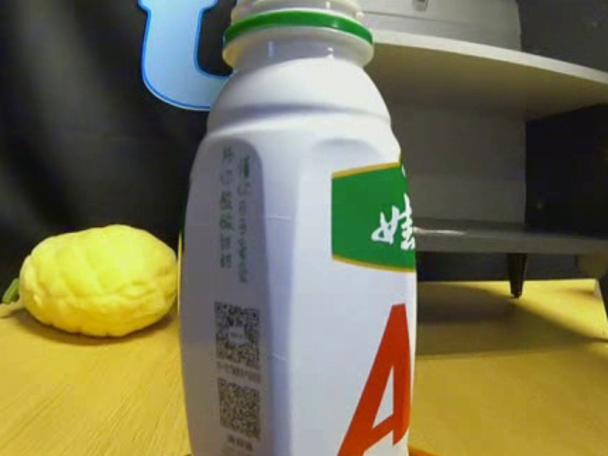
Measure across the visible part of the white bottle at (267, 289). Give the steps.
Actual span ≈ 5.4 cm
Endpoints: (181, 285), (414, 297)
Span in pixels = sqrt((414 - 181)^2 + (297 - 285)^2) = 233 px
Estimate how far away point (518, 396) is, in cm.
32.6
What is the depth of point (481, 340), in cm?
46.3
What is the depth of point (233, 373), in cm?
9.6
